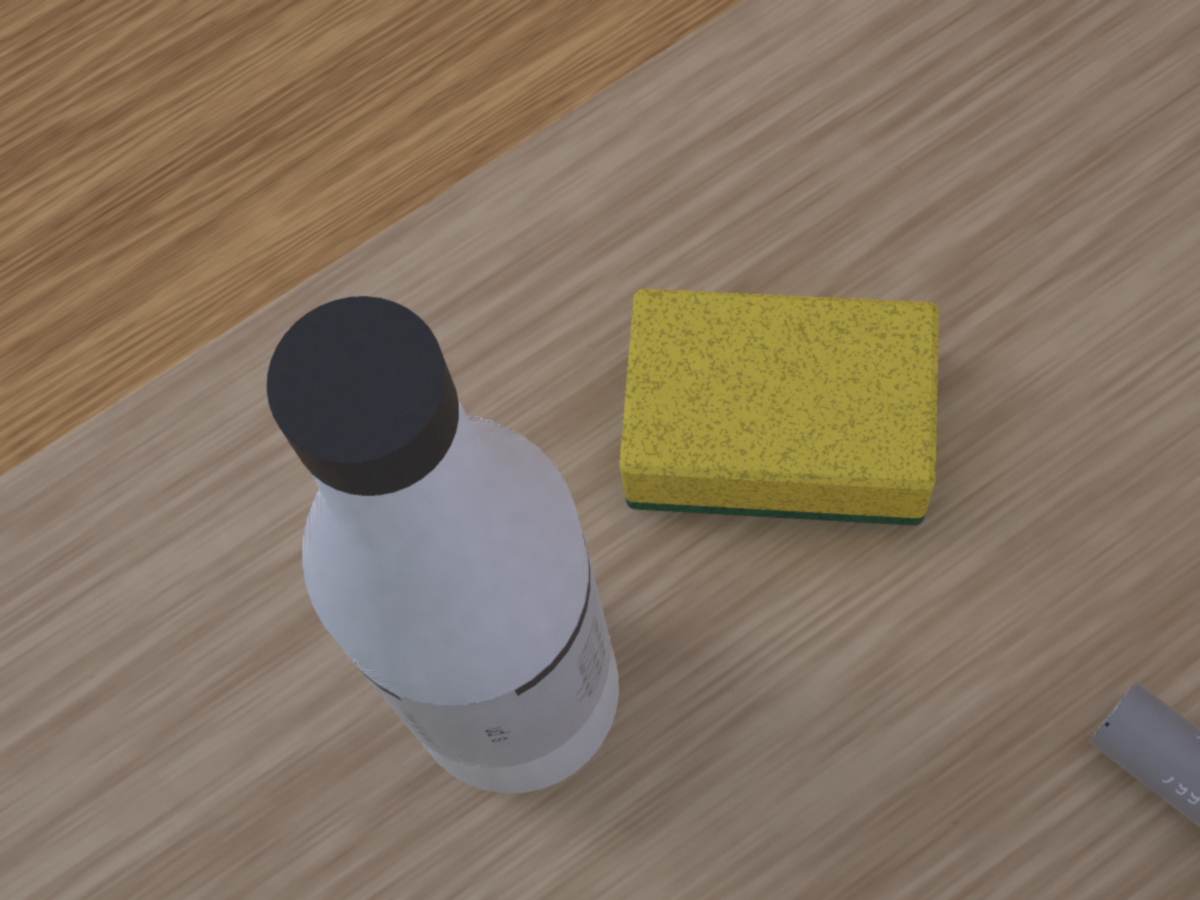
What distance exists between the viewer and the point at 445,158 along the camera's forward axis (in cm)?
126.9

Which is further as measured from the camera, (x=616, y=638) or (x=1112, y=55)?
(x=1112, y=55)

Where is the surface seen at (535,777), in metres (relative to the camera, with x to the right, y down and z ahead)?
(-0.017, 0.088, 0.492)

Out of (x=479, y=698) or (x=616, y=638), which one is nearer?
(x=479, y=698)

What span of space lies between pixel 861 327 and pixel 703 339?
44 mm

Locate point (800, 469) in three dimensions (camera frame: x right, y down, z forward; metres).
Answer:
(0.055, 0.005, 0.499)

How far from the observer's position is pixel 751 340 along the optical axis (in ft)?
1.69

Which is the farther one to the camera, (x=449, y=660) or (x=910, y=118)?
(x=910, y=118)

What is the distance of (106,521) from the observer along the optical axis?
546 mm

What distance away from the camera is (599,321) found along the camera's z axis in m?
0.56

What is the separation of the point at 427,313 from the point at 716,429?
0.358 feet

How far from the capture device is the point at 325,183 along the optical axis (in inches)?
49.94

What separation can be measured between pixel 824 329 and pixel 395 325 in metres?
0.23

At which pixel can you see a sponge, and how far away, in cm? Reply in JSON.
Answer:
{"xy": [781, 406], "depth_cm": 50.6}

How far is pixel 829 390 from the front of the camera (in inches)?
19.95

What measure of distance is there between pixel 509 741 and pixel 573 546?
0.261 feet

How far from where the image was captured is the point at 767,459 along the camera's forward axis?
1.643ft

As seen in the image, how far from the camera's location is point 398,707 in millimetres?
425
